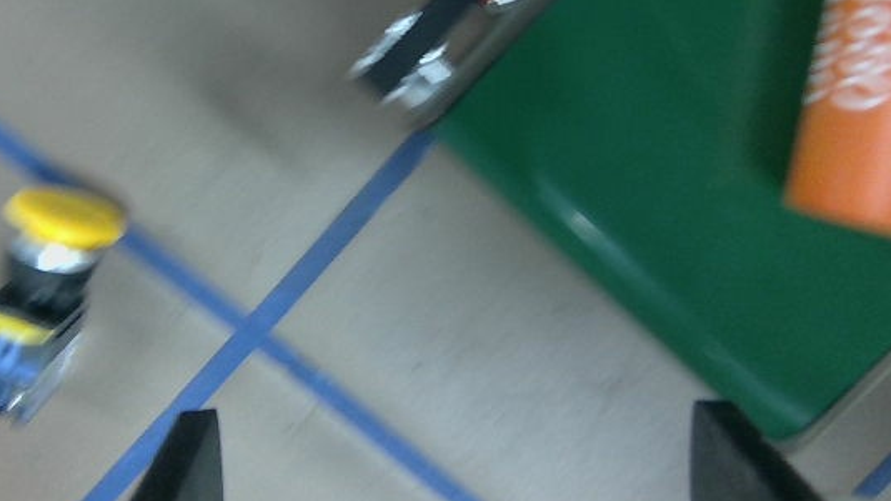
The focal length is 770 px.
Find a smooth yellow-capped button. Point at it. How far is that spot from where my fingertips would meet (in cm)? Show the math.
Where the fingertips would meet: pixel (449, 423), depth ≈ 16.0 cm
Smooth yellow-capped button: pixel (75, 218), depth ≈ 27.4 cm
Ahead = object depth - fingertip depth = 27.4 - 16.0 = 11.4 cm
Right of the fingertips ≈ -12.4 cm
Down from the fingertips ≈ -3.2 cm
Straight-line distance = √(ahead² + right² + down²) = √(11.4² + (-12.4)² + (-3.2)²) = 17.1 cm
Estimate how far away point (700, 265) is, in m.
0.257
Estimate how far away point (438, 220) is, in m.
0.292
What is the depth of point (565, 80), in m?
0.248
